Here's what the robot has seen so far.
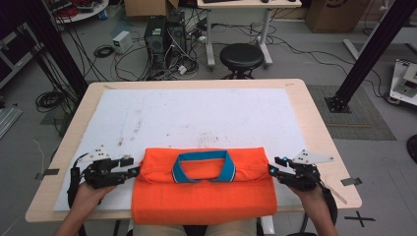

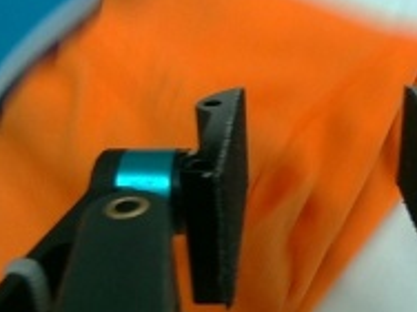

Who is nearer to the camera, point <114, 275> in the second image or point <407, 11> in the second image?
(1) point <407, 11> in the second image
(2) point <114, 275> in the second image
2
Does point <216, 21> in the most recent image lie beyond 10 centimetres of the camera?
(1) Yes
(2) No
1
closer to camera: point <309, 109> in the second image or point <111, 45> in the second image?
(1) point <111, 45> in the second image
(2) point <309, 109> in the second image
2
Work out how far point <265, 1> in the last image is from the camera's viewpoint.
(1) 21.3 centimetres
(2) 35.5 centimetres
1
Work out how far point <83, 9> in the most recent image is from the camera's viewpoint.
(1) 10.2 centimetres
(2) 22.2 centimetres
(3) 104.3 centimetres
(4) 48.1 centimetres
2
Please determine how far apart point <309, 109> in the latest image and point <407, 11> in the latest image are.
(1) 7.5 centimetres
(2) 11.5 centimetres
1
